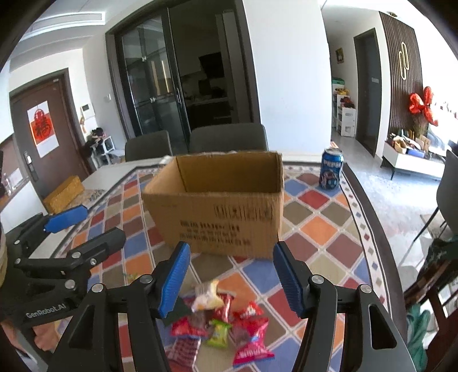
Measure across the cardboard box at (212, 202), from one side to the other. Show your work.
True size ≈ 20.0 cm
Edges: (209, 253), (215, 154)
Size in the image = sqrt((215 - 209)^2 + (253 - 154)^2) = 99 px
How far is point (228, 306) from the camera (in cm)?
23.4
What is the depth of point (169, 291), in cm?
7.4
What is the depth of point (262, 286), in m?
0.269
